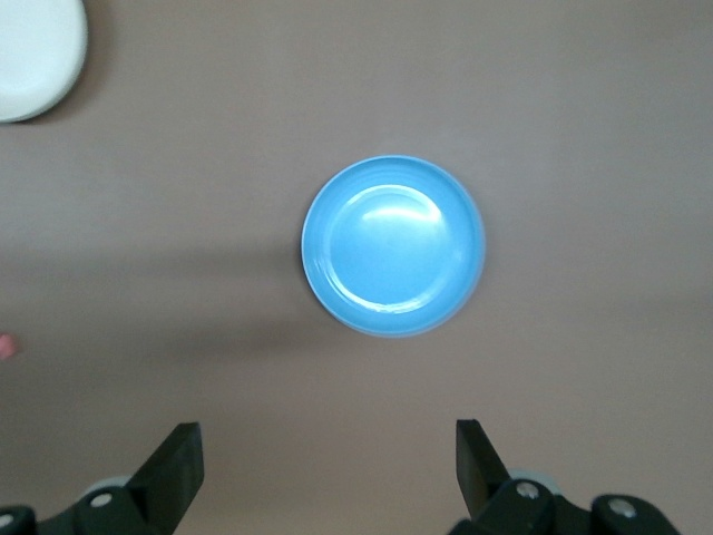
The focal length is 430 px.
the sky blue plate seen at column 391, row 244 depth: 19.3 in.
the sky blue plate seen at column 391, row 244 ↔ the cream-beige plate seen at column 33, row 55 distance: 17.1 in.
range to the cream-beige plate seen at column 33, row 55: 18.0 in.
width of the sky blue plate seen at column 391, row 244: 7.9 in.
